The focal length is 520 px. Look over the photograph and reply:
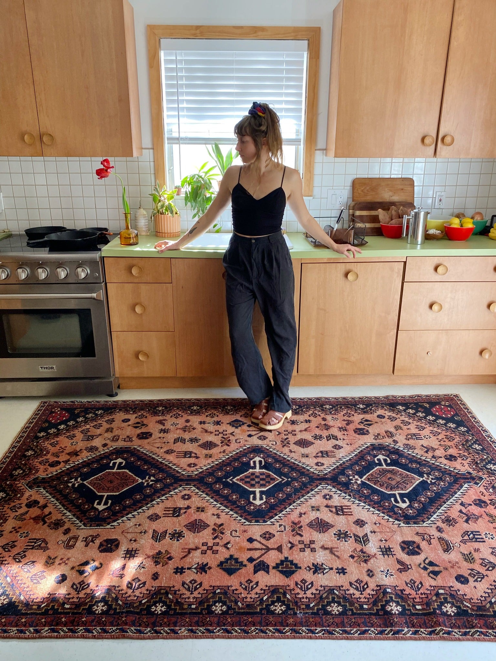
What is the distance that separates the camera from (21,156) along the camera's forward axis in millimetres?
2998

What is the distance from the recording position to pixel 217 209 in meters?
2.72

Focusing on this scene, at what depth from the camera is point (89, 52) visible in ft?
8.98

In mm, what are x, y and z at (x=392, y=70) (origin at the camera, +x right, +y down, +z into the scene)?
(779, -1401, 2801)

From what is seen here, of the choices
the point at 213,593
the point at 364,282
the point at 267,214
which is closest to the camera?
the point at 213,593

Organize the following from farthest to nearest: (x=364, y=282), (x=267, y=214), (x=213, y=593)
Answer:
(x=364, y=282) > (x=267, y=214) > (x=213, y=593)

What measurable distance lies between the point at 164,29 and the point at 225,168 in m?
0.84

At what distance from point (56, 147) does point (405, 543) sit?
262cm

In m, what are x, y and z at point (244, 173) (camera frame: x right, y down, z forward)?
(-0.02, -0.75, 2.50)

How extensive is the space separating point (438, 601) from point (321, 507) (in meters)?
0.57

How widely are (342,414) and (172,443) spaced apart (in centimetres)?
95

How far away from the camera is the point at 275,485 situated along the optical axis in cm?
232

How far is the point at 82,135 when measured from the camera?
286 cm

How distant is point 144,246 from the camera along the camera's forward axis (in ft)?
9.63

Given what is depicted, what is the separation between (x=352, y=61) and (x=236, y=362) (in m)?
1.74

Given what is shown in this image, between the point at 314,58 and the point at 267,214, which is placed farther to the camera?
the point at 314,58

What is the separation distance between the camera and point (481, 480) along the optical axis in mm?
2371

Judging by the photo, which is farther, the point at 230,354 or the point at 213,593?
the point at 230,354

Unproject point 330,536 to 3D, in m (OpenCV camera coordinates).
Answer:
(0.32, 0.80, 2.03)

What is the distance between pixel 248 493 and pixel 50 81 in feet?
7.71

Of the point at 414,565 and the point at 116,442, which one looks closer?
the point at 414,565

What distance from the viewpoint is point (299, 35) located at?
9.92 feet

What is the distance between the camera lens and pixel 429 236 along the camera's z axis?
10.3ft
